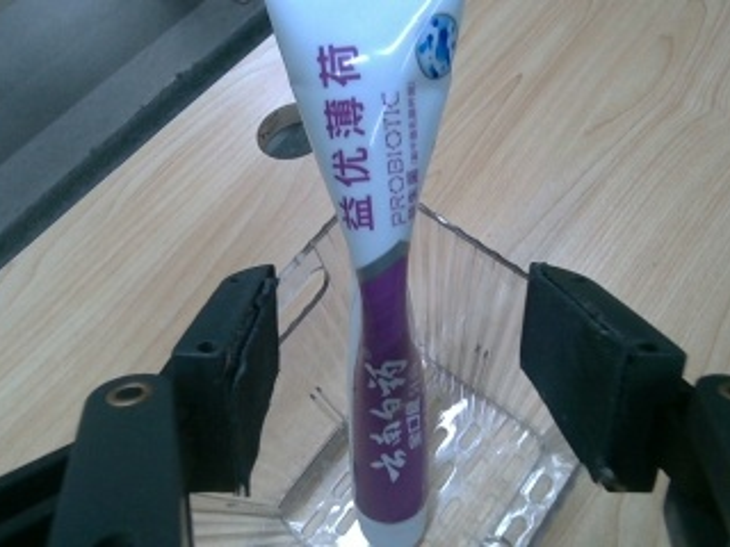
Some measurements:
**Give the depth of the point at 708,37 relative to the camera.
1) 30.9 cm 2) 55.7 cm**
1)

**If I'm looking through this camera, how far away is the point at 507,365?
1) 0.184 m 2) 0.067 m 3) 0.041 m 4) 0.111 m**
1)

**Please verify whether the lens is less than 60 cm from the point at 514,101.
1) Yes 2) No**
1)

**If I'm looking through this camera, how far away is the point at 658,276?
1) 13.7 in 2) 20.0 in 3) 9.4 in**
3)

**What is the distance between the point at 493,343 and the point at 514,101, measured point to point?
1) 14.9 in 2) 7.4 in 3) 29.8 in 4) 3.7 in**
2)

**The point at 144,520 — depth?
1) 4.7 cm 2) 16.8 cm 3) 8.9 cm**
1)

